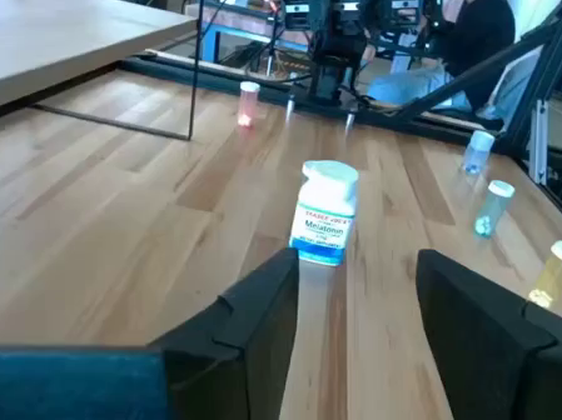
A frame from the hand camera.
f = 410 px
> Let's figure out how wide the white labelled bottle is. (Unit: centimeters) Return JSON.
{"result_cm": 5.0}
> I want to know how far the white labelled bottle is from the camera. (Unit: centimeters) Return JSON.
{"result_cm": 33.1}
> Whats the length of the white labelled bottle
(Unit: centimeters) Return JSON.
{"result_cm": 8.8}
